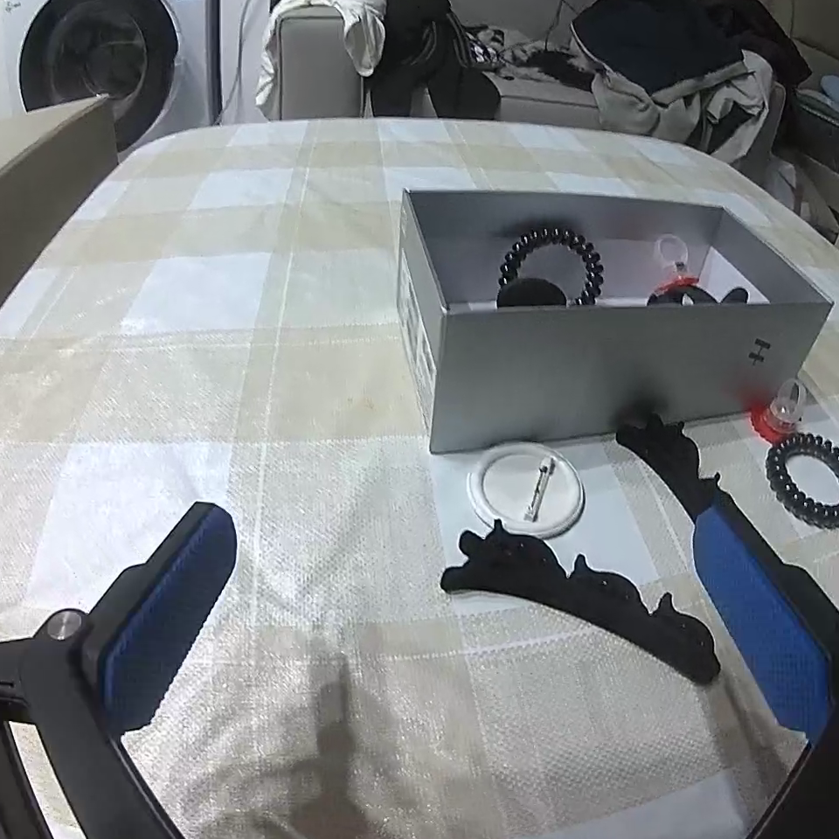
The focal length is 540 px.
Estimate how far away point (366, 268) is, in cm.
29.7
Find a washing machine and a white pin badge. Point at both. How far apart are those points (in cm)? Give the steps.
Washing machine: pixel (114, 40), depth ≈ 96.1 cm
White pin badge: pixel (527, 490), depth ≈ 18.8 cm
Difference in the image plane ≈ 122.5 cm
Depth difference = 96.1 - 18.8 = 77.3 cm
Distance = √(difference in the image plane² + depth difference²) = √(122.5² + 77.3²) = 144.9 cm
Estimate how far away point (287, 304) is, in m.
0.264
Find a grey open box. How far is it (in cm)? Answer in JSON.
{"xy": [621, 364], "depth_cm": 19.0}
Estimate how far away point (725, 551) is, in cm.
9.1
